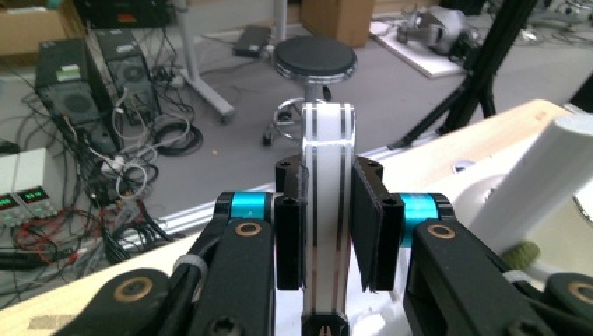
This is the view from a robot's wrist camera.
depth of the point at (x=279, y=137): 1.46 m
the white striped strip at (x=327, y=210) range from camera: 0.09 m
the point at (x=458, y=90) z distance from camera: 1.33 m
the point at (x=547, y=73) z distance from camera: 2.13 m
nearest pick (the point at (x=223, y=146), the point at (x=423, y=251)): the point at (x=423, y=251)
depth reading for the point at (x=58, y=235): 1.03 m
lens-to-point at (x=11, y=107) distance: 1.53 m
